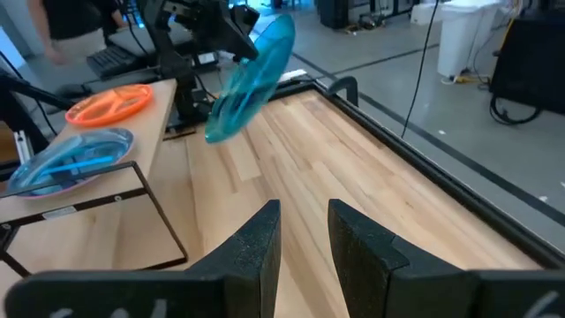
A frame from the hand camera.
closer to camera: the orange plate @ (115, 104) or the blue plate @ (252, 84)?
a. the orange plate
b. the blue plate
Answer: b.
What is the length of the blue plate @ (252, 84) at its widest or tallest, whichever is longer?
a. 6.5 inches
b. 3.0 inches
c. 1.4 inches
Answer: a.
I'm wondering how far the blue plate @ (252, 84) is from the orange plate @ (115, 104).
a. 13.9 inches
b. 23.8 inches
Answer: a.
